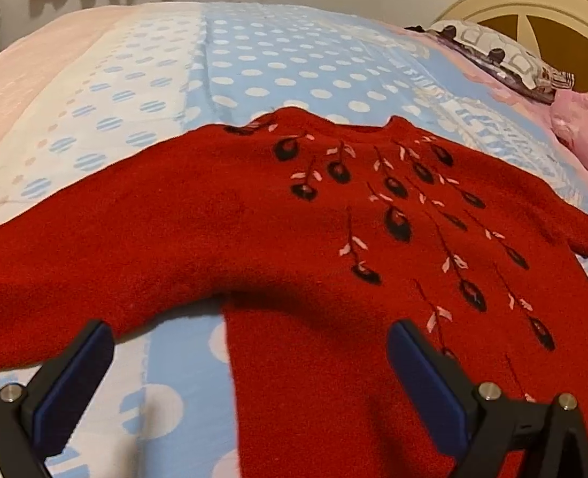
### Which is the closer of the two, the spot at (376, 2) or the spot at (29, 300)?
It's the spot at (29, 300).

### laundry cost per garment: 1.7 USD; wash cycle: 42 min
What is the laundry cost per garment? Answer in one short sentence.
The laundry cost per garment is 1.7 USD.

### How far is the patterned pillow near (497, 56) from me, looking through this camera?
About 0.776 m.

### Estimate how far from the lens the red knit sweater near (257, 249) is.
About 0.175 m.

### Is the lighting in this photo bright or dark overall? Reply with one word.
Bright

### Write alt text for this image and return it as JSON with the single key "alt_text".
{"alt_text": "A red sweater with a dark leaf-like pattern spread on a bed with blue and white dotted bedding, with robot gripper fingers in the foreground."}

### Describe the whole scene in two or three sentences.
A red long-sleeved sweater with dark leaf-like shapes and pale accents is laid out on a bed. The bedding is light blue, white and pink with dots and stripes, and there is a pillow near the curved headboard at the back. Dark gripper fingers come into view at the bottom of the picture.

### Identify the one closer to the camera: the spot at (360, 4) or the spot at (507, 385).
That would be the spot at (507, 385).

